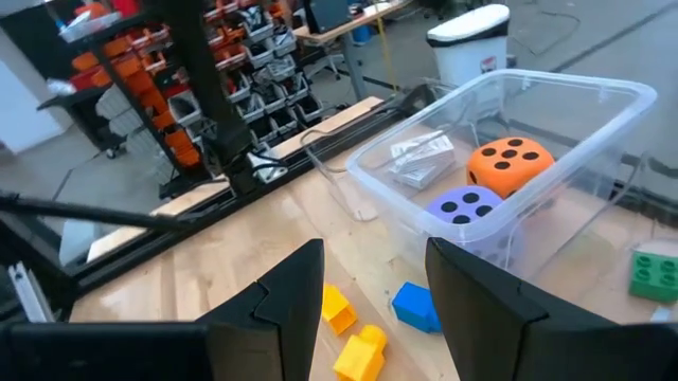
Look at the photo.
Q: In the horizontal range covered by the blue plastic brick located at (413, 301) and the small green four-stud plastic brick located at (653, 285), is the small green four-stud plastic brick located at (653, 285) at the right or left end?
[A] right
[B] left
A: A
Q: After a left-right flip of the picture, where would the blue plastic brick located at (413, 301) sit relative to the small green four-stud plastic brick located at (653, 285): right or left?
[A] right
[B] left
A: A
